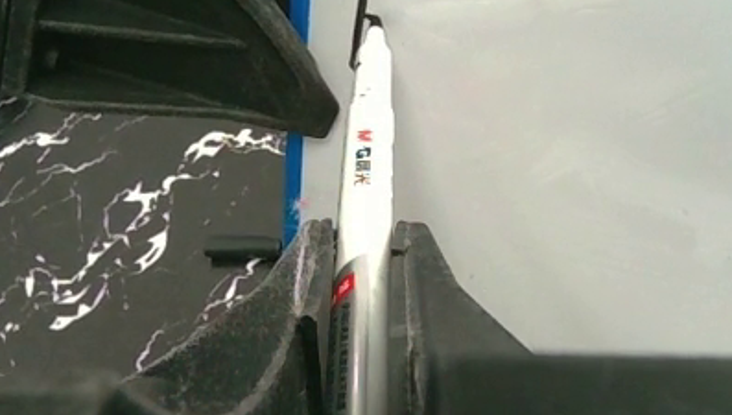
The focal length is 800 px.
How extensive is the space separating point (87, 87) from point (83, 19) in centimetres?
2.0

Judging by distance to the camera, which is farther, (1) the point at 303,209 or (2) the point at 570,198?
(1) the point at 303,209

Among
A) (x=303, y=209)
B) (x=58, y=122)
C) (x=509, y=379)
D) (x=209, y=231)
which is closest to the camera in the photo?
(x=509, y=379)

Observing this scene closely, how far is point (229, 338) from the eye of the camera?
0.305 ft

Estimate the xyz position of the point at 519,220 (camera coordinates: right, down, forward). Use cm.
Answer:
(4.0, 0.3, 20.9)

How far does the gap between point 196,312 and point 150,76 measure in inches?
10.06

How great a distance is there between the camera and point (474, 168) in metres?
0.207

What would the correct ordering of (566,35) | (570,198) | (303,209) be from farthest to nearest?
(303,209) > (570,198) > (566,35)

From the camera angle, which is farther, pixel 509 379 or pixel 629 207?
pixel 629 207

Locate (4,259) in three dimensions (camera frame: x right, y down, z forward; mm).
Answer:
(-207, 29, 472)

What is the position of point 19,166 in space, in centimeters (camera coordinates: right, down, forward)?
(-21.4, -2.6, 50.5)

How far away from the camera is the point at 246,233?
465mm

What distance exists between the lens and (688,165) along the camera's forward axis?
6.66 inches

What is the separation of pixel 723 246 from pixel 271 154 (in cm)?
34.8

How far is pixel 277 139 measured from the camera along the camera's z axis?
49.7 centimetres

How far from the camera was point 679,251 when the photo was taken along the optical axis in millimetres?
184

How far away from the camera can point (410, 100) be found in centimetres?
20.7

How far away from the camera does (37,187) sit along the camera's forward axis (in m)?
0.496

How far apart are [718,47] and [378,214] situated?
7.4 cm

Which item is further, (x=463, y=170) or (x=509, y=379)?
(x=463, y=170)

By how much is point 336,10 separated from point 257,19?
0.075 feet

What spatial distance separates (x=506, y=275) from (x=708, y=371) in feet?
0.621

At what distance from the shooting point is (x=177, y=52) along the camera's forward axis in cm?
20.1
